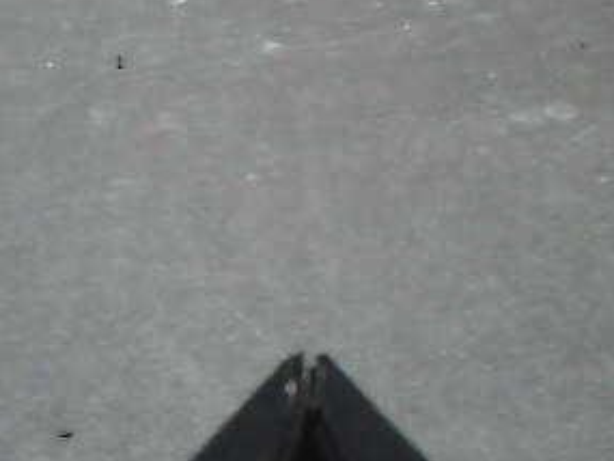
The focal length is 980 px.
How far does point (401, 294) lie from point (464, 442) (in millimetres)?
67

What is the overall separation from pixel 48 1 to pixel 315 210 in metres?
0.26

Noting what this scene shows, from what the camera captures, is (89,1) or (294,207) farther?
(89,1)

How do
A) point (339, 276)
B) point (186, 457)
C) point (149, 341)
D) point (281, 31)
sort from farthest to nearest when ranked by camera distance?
point (281, 31)
point (339, 276)
point (149, 341)
point (186, 457)

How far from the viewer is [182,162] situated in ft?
1.32

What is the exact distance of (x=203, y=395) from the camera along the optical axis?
11.49 inches

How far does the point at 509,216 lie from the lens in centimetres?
36.9

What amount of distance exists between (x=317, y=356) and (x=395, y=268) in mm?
53

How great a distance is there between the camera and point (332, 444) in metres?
0.10

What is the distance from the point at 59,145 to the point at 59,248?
7.8cm

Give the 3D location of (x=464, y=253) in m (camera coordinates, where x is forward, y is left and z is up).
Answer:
(0.351, -0.056, -0.008)

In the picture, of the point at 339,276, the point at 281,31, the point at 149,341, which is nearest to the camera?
the point at 149,341

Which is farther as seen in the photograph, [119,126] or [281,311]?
[119,126]

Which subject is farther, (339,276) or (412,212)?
(412,212)

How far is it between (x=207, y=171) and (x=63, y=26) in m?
0.17

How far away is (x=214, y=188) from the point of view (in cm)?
38.5

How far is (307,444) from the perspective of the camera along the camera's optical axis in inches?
4.40

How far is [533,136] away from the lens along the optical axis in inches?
16.53

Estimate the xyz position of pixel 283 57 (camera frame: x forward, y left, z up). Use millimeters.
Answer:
(488, 12, 87)

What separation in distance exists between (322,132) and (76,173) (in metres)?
0.11

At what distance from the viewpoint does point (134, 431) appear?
28.0cm

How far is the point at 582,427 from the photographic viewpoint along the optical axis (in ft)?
0.92

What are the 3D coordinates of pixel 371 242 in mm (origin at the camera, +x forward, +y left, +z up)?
(356, -24, -4)
